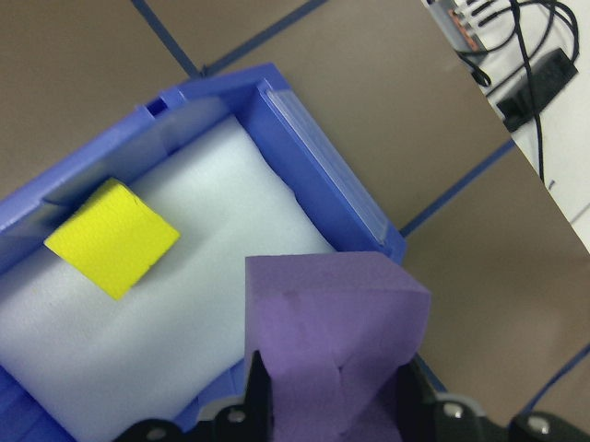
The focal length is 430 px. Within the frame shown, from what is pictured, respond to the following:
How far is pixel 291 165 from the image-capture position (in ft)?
1.13

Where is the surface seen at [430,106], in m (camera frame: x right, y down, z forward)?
(0.136, -0.118, 0.438)

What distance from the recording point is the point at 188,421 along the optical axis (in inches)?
12.53

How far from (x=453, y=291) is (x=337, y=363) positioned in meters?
0.34

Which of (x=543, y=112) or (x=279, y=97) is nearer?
(x=279, y=97)

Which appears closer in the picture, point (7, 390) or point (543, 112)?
point (7, 390)

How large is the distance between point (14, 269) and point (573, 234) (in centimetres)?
54.7

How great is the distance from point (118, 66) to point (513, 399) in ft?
1.69

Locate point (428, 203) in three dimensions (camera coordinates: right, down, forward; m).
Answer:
(0.133, -0.018, 0.436)

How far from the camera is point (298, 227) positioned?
1.219ft

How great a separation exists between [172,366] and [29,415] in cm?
10.4

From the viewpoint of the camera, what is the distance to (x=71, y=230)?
27.1 cm

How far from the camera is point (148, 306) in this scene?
34.3cm

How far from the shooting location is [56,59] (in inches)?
14.08

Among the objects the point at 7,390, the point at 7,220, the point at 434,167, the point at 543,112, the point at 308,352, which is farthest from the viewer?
the point at 543,112

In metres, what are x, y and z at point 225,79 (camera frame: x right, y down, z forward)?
(-0.050, -0.096, 0.289)

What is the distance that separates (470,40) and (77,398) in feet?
1.92

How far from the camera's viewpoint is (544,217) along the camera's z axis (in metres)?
0.47

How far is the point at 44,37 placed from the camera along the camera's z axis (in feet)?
1.17

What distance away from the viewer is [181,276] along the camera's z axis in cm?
34.9

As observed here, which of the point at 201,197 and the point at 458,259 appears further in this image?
the point at 458,259

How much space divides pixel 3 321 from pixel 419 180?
0.38 m

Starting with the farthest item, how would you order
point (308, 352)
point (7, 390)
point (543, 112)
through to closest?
point (543, 112) > point (7, 390) > point (308, 352)
